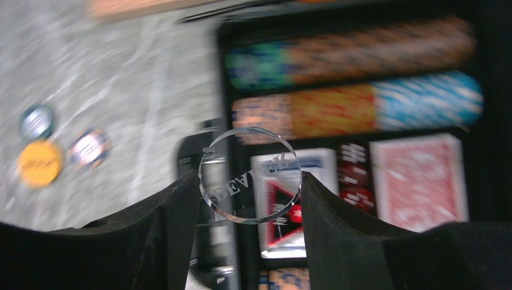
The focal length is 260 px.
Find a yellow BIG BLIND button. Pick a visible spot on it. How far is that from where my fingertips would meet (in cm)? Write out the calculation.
Where the fingertips would meet: pixel (250, 176), depth ≈ 14.9 cm
Yellow BIG BLIND button: pixel (40, 161), depth ≈ 28.2 cm
Ahead = object depth - fingertip depth = 28.2 - 14.9 = 13.3 cm
Right of the fingertips ≈ -23.4 cm
Down from the fingertips ≈ 0.1 cm
Straight-line distance = √(ahead² + right² + down²) = √(13.3² + (-23.4)² + 0.1²) = 26.9 cm
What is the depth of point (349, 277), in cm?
6.3
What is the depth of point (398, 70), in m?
0.207
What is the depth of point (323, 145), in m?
0.225
